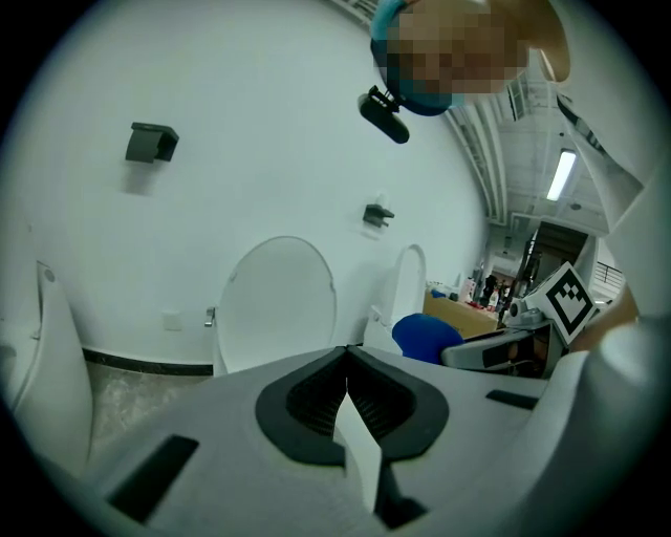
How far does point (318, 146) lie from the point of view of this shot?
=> 64 centimeters.
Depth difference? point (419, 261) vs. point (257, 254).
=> 70 centimeters.
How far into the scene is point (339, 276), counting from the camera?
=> 93 centimeters.
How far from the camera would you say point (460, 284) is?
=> 240 centimeters.
